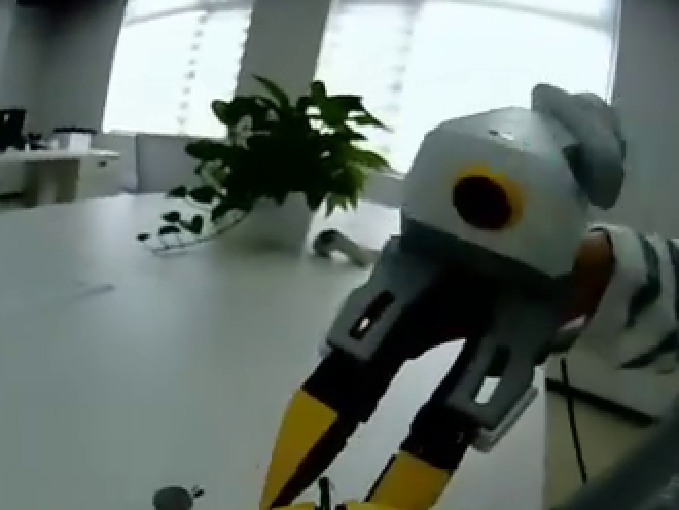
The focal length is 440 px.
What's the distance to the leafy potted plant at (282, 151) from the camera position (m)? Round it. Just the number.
0.85
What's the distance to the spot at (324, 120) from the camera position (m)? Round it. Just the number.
0.87
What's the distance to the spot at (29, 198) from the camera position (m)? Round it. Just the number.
3.12
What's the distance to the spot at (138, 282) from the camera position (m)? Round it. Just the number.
0.57
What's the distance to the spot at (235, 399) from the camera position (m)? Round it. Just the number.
0.36
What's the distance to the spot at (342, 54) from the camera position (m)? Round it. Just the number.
2.58
